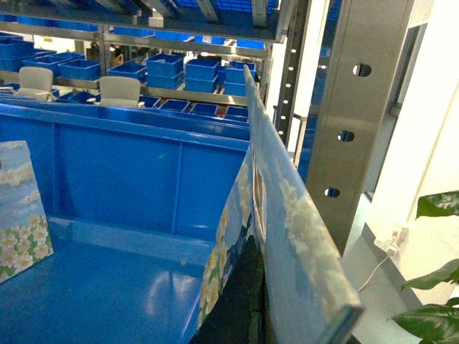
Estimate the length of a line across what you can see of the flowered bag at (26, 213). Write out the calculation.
Physical size ≈ 15.0 cm
Opposite edges: (26, 145), (26, 268)
Apparent size = 268 − 145 = 123 px
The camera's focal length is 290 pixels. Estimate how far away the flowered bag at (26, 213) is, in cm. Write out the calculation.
Depth = focal length × physical size ÷ apparent size = 290 × 15.0 ÷ 123 = 35.4 cm
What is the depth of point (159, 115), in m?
0.763
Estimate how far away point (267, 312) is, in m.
0.070
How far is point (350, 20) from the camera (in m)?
0.193
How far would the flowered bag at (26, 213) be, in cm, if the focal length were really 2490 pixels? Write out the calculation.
Depth = focal length × physical size ÷ apparent size = 2490 × 15.0 ÷ 123 = 303.7 cm
